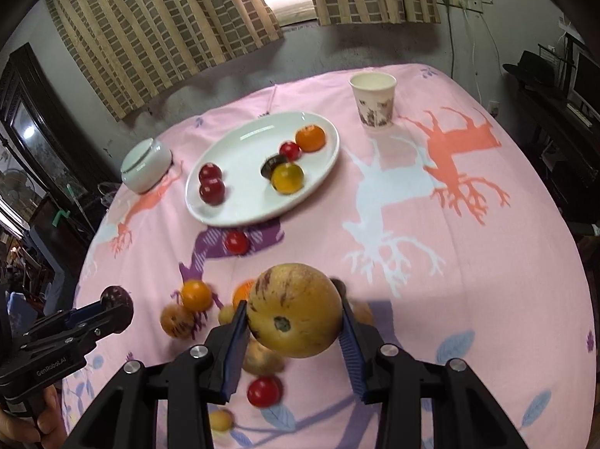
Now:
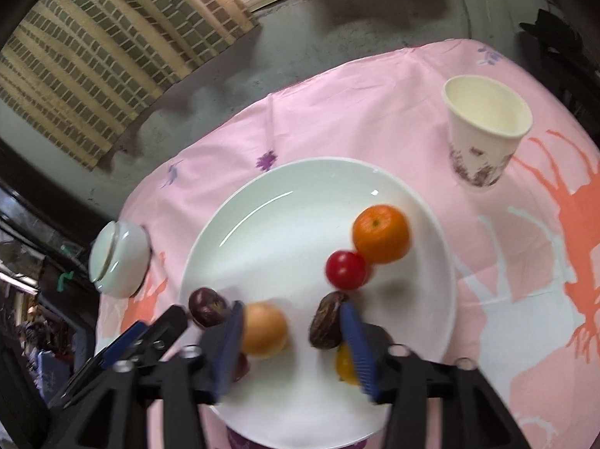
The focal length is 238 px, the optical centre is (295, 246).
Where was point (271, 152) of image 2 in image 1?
[267, 113]
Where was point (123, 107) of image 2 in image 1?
[161, 75]
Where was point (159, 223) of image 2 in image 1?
[183, 147]
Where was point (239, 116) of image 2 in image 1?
[252, 95]
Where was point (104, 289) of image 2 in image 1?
[127, 180]
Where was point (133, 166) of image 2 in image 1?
[152, 128]
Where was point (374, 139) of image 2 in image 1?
[325, 109]
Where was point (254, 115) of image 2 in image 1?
[262, 95]
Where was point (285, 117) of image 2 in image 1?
[281, 97]
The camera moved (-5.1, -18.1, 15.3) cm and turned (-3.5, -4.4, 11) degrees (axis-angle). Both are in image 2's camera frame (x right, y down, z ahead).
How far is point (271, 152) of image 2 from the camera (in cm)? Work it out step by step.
In image 1: (267, 113)
Lens distortion: too large to triangulate
Depth by eye: about 28.5 cm
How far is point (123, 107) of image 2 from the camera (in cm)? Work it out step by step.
In image 1: (161, 75)
Lens distortion: too large to triangulate
Depth by eye: about 59.5 cm
